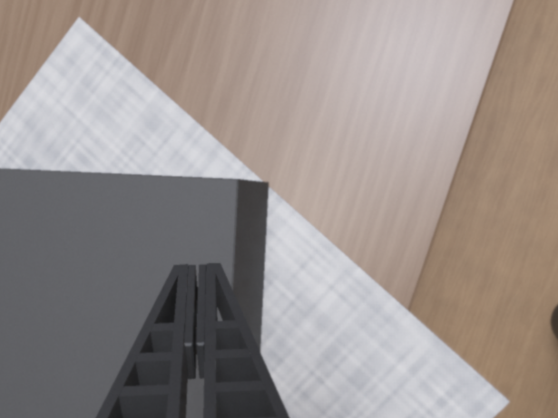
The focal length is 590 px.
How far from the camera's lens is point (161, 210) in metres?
0.305

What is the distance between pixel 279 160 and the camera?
38.5cm

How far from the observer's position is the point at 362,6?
37.4 centimetres

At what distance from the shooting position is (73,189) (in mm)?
313

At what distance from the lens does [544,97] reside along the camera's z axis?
101.1 centimetres

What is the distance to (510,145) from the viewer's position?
1.021m

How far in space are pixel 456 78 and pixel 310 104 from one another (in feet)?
0.294

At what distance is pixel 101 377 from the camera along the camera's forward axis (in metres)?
0.313

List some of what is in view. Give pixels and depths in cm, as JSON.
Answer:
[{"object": "box", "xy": [56, 282], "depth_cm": 31.6}]

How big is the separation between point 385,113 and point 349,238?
0.082 metres

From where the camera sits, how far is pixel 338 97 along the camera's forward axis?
0.378 metres

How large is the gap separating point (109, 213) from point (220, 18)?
160mm

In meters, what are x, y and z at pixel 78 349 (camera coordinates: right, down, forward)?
(-0.109, 0.076, 0.315)

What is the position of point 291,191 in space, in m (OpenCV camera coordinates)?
(0.008, -0.011, 0.385)

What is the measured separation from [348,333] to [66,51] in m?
0.273
